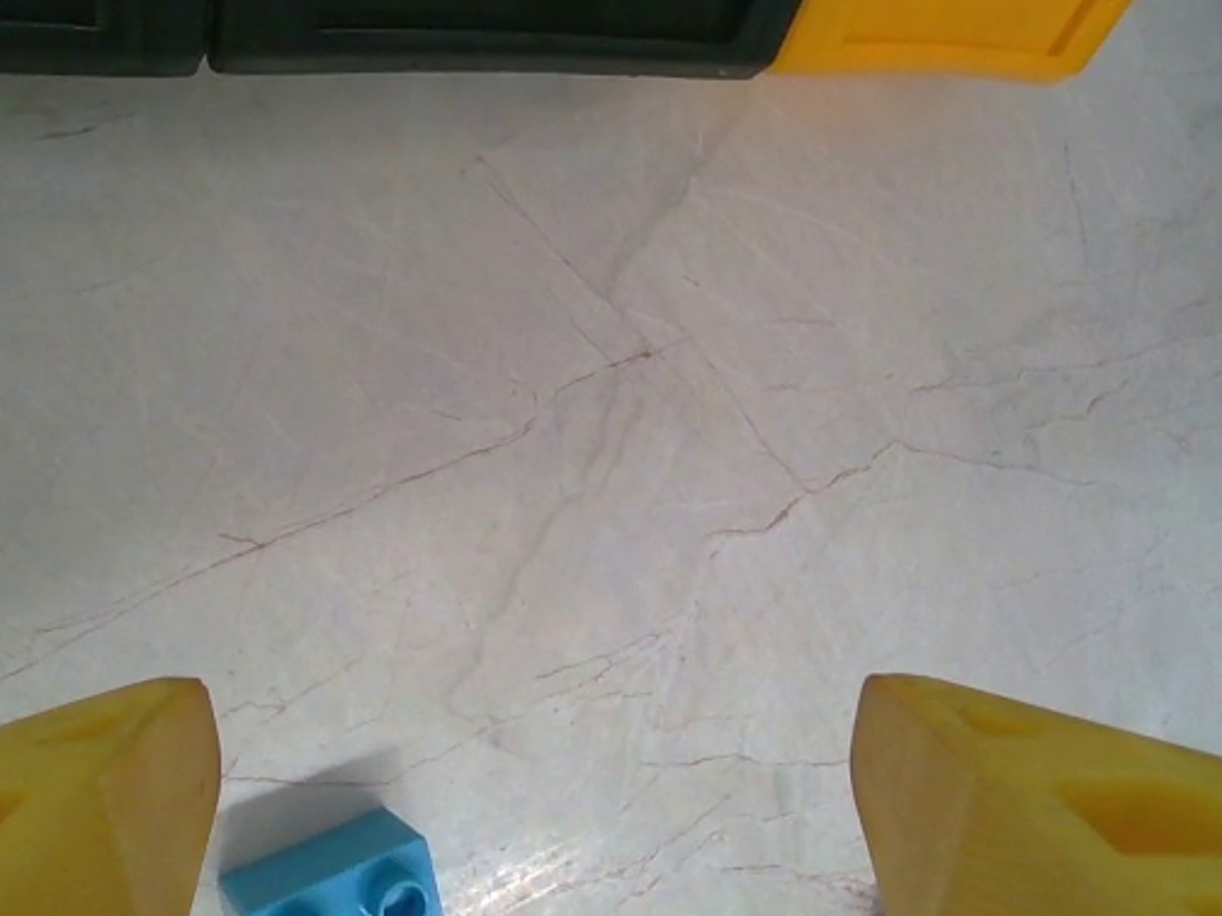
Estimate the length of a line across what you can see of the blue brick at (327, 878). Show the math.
Real size: about 3.7 cm
Edges: (219, 878), (436, 878)
Size in pixels = 436 - 219 = 217 px
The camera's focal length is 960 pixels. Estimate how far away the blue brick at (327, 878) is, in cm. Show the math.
Depth = focal length * real size / size in pixels = 960 * 3.7 / 217 = 16.4 cm
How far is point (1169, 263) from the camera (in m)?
0.336
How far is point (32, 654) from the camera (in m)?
0.153
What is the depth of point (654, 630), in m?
0.211
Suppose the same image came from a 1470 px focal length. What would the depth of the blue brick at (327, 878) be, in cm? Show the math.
Depth = focal length * real size / size in pixels = 1470 * 3.7 / 217 = 25.1 cm
